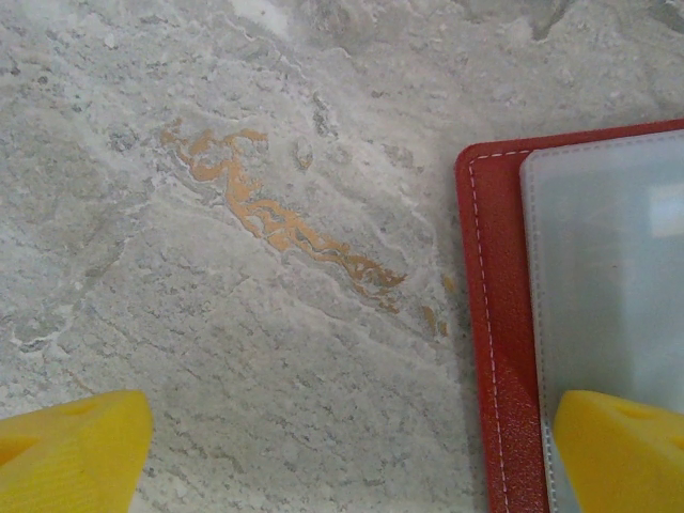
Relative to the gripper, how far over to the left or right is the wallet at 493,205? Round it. Maybe 3 cm right.
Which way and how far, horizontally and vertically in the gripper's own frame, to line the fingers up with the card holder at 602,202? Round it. The gripper should go 5 cm right and 4 cm up.
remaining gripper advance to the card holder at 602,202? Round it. Estimated 2 cm.
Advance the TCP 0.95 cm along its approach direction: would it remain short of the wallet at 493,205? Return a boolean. True
